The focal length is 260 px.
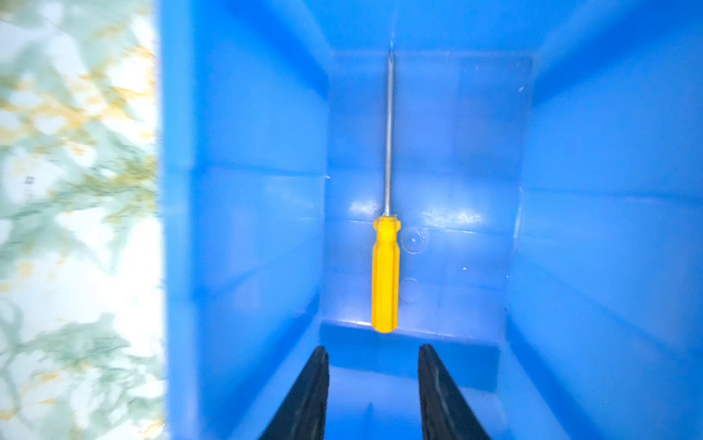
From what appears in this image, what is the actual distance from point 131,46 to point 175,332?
216 millimetres

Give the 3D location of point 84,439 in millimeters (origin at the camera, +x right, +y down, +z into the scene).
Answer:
(-234, 179, 254)

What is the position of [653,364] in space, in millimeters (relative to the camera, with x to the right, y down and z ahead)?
(89, 40, 74)

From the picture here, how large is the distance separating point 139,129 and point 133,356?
0.172 m

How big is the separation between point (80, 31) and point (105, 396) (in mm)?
273

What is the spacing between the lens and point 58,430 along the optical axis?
0.848ft

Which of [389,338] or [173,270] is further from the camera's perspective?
[389,338]

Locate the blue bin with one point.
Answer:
(259, 209)

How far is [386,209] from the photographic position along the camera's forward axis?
169 mm

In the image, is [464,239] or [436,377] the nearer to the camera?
[436,377]

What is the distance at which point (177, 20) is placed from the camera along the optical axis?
7.0cm

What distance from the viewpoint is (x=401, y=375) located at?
0.186 m

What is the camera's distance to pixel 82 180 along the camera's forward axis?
219 mm

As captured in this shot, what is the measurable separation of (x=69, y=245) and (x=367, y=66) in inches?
10.73

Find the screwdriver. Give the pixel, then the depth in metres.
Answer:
[386, 274], 0.161 metres

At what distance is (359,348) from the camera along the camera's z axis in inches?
7.43

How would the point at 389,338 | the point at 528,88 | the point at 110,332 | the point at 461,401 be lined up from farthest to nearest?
the point at 110,332, the point at 389,338, the point at 528,88, the point at 461,401

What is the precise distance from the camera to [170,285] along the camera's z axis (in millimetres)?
79

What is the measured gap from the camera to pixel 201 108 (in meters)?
0.076
